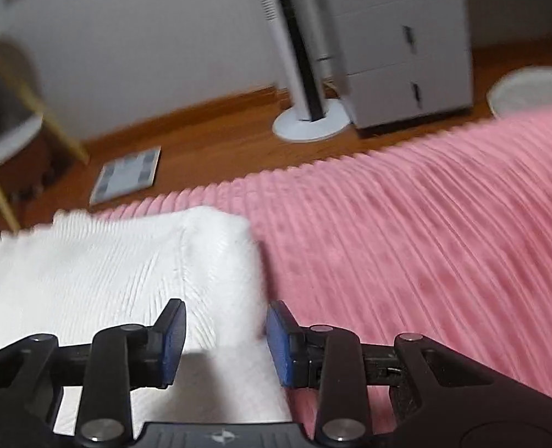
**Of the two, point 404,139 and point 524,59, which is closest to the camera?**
point 404,139

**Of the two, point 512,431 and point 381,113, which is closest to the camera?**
point 512,431

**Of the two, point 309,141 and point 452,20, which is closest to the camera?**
point 452,20

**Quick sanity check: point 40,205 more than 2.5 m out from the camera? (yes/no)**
No.

